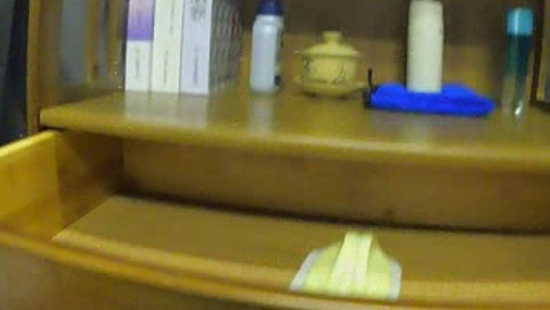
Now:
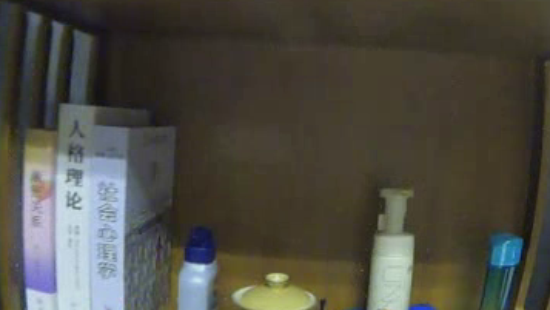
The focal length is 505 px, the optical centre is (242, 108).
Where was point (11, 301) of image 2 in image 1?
[115, 53]
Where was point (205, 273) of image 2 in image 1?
[274, 24]
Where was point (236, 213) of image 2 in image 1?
out of view
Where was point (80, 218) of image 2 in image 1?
out of view
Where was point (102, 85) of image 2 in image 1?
out of view
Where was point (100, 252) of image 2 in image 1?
out of view
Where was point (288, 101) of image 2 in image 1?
out of view
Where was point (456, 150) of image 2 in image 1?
out of view
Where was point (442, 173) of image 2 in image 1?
out of view
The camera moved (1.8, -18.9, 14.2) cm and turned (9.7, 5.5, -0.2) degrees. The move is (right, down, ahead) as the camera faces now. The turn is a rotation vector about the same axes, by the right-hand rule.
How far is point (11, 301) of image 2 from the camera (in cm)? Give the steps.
Same point in image 1: (115, 53)
Lens distortion: too large to triangulate
Depth by eye ≈ 39.1 cm
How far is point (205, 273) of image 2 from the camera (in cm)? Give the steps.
Same point in image 1: (274, 24)
Lens distortion: too large to triangulate
Depth by eye ≈ 44.8 cm
